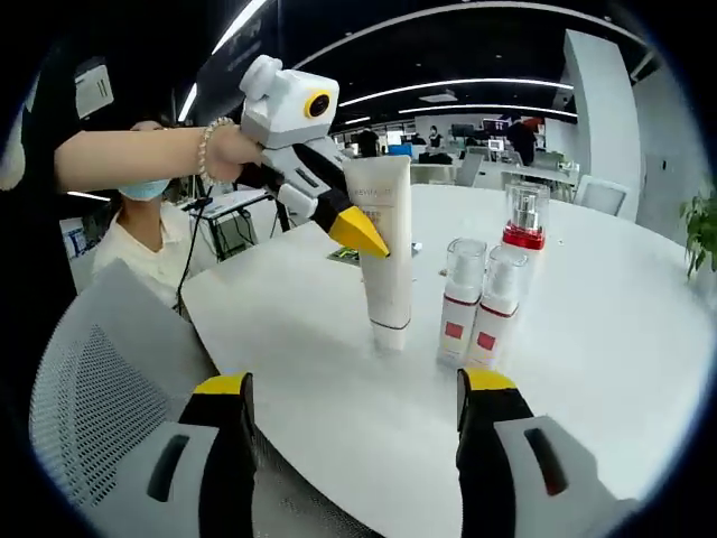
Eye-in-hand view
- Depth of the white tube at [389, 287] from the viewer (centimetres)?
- Close to 20.4 cm.
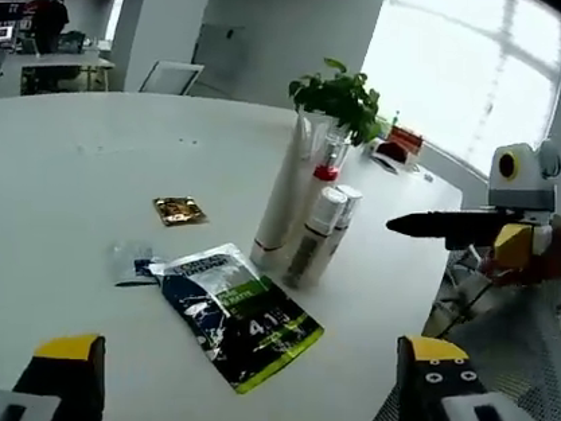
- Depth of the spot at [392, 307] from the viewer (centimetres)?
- Close to 35.9 cm.
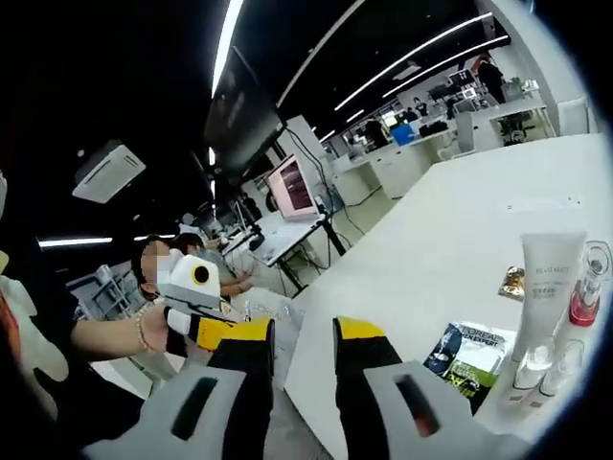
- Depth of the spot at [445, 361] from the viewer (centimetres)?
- Close to 17.5 cm.
